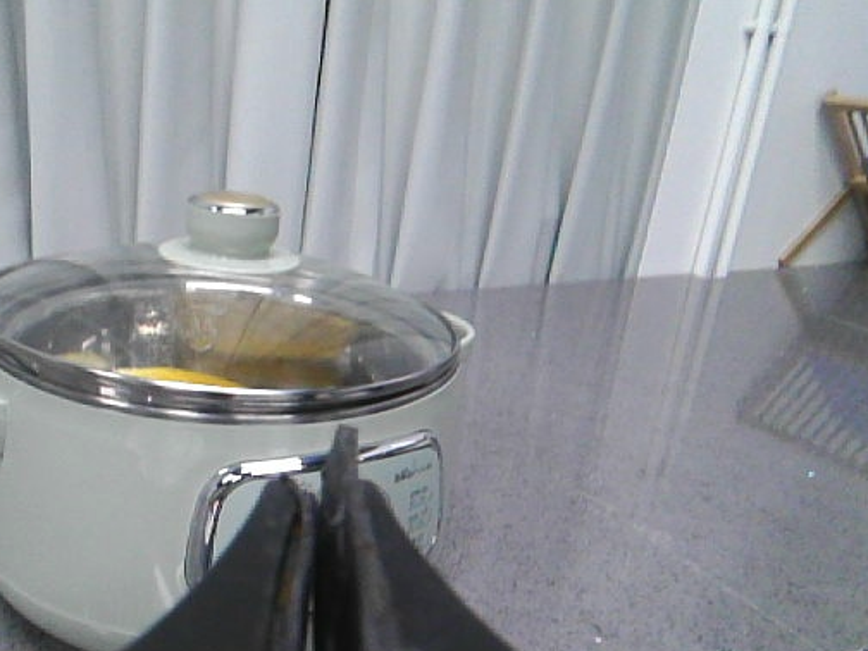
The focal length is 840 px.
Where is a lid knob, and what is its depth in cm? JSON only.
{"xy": [233, 224], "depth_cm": 40.9}
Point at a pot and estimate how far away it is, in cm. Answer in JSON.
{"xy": [142, 383], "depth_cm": 32.8}
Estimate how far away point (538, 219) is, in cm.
109.5
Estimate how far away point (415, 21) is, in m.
0.923
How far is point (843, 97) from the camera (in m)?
1.263
